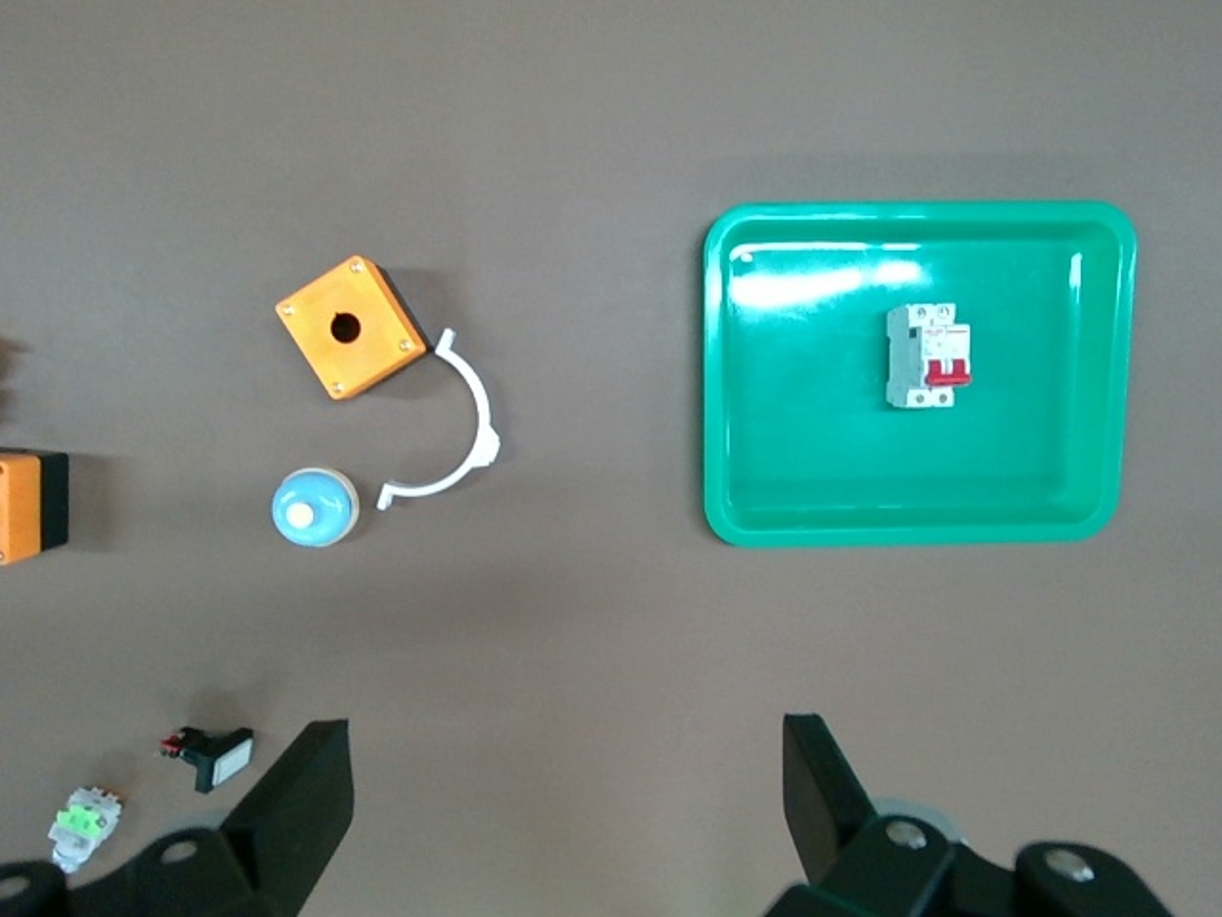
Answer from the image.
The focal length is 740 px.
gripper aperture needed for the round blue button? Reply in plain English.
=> The physical width of the round blue button comes out to 63 millimeters.
